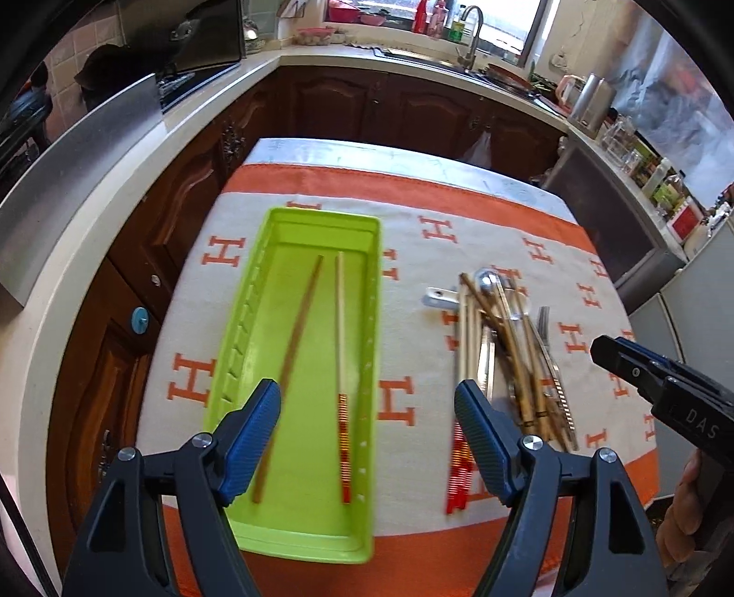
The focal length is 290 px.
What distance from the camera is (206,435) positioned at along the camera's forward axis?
72 millimetres

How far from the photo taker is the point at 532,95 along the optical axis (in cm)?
86.2

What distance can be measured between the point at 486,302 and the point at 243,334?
23.9 centimetres

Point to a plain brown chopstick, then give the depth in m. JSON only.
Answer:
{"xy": [297, 334], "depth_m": 0.251}

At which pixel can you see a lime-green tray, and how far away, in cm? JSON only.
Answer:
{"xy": [373, 292], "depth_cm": 24.7}

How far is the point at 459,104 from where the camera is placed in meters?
0.778

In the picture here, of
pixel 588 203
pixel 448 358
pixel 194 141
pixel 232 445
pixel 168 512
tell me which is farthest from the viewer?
pixel 588 203

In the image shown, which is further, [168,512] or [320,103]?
[320,103]

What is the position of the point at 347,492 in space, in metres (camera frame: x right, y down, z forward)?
(-0.015, 0.146, 0.179)

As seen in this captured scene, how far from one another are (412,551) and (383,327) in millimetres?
208

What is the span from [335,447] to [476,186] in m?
0.465

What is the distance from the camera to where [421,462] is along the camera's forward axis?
20.6cm

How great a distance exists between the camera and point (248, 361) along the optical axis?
0.742 ft

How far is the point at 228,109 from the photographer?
0.450 metres

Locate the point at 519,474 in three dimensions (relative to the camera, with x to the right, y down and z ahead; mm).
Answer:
(44, 50, 62)

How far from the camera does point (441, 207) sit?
0.392 meters

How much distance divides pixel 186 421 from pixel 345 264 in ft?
0.727

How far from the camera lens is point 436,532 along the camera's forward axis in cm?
17.1

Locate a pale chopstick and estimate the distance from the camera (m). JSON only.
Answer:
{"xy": [341, 329], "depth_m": 0.258}

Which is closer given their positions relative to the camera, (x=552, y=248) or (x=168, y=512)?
(x=168, y=512)
